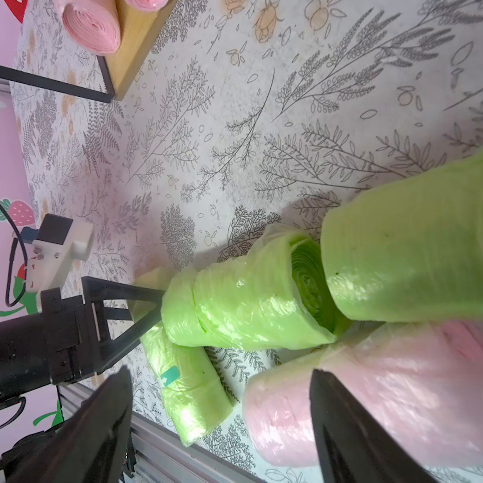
Prompt: Does the ray from the fingers go within 0.01 m of the light green roll near (256, 302)?
Response: nope

Prompt: Tell me the sideways distance I'd have to cover to line up with the outermost pink roll near (90, 17). (Unit: meters)
Response: 0.124 m to the left

Prompt: Would the jaws have to travel up or down in the wrist-cam image to be aimed directly at the outermost pink roll near (90, 17)?
Response: up

Prompt: Determine if the end effector, advanced 0.03 m along its pointing direction, would still be short of the light green roll near (256, 302).
Response: yep

Prompt: The outermost pink roll near (90, 17) is how far from the camera? (Unit: meters)
Response: 0.258 m

